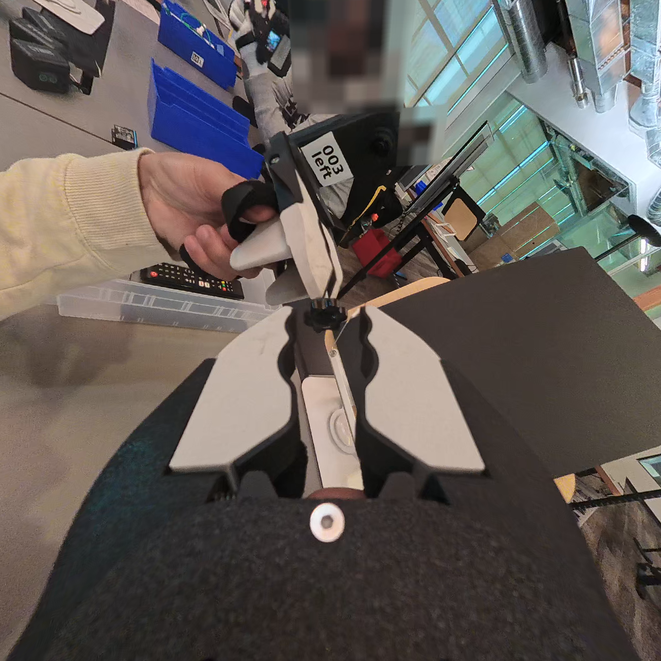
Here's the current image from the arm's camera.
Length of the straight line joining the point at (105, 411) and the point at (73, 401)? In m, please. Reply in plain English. Estimated: 0.033 metres.
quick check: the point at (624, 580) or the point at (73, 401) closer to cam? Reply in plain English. Closer: the point at (73, 401)
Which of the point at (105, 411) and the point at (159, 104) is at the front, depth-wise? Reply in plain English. The point at (105, 411).
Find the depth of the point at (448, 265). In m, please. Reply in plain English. The point at (448, 265) sits about 2.438 metres away.
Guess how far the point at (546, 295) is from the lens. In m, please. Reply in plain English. That's 0.420 metres.
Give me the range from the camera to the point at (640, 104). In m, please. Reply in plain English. 3.324 metres from the camera.
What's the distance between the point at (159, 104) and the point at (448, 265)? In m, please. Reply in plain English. Straight line: 2.295 metres.
